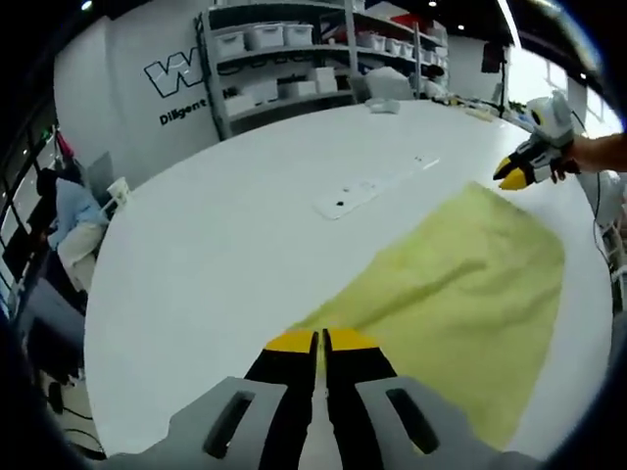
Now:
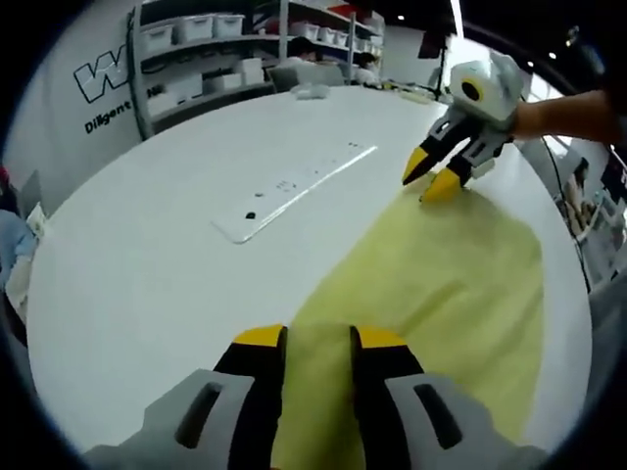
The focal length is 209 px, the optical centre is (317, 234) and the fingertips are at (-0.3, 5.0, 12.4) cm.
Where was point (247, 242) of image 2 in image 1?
[338, 219]
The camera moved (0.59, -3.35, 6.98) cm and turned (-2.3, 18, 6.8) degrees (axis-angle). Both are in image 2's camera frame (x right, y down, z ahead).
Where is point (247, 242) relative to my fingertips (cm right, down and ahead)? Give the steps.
Same point in image 1: (338, 219)
Lens distortion: small
Without the rotation = (338, 219) rotated by (2.3, -18, -6.8) degrees = (269, 212)
Parallax in y = 212 - 242 = -30 px
Pixels from centre = 212 - 234 = -22 px
Depth = (focal length × move down - pixels from centre × move ahead) / parallax = (209 × (-3.35) - (-22) × 6.98) / (-30) = (-700.15 - (-153.56)) / (-30) = -546.59 / (-30) = 18.2 cm
Right of the camera ≈ -6.4 cm
Down from the camera ≈ 0.7 cm
Offset = (right, down, depth) - fingertips = (-6.4, 0.7, 18.2) - (-0.3, 5.0, 12.4) = (-6.1, -4.3, 5.8) cm
If I closed now, would that point be between the fingertips? no
